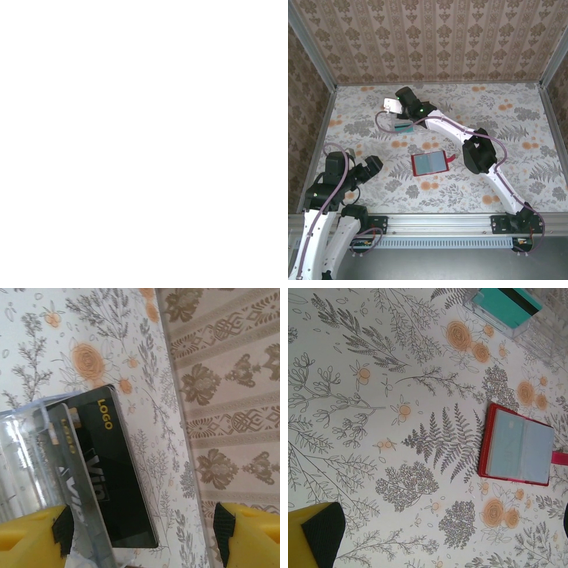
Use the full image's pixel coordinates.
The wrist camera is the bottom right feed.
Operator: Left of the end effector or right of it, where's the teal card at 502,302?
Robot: right
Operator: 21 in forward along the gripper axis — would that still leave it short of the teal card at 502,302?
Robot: no
